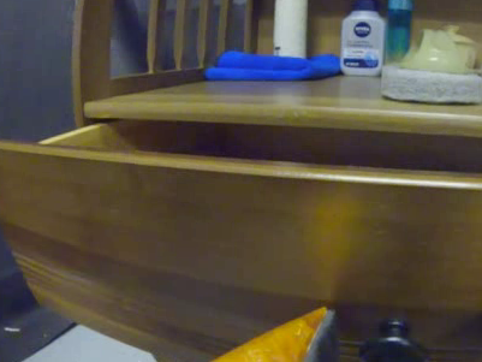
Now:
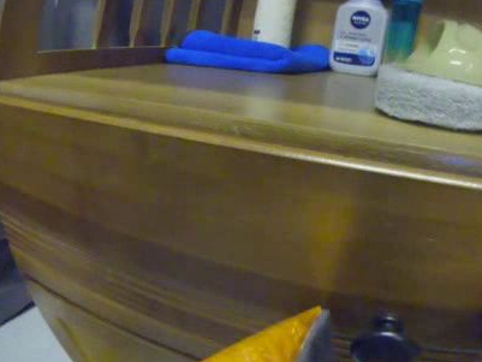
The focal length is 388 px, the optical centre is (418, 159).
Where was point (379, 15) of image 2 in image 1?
[377, 24]
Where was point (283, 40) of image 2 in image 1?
[300, 53]
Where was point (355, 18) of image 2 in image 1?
[357, 29]
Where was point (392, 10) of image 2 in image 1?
[388, 19]
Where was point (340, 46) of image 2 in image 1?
[348, 53]
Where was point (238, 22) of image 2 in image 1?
[257, 40]
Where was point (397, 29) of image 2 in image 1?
[394, 34]
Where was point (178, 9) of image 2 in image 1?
[209, 33]
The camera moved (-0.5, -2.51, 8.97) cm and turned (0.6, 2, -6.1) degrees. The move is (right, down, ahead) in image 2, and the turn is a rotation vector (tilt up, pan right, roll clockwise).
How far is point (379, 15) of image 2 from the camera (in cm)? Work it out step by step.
Match in image 1: (377, 24)
Lens distortion: too large to triangulate
Estimated depth ~ 42.1 cm
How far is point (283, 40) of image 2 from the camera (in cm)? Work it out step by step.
Match in image 1: (300, 53)
Lens distortion: too large to triangulate
Estimated depth ~ 40.4 cm
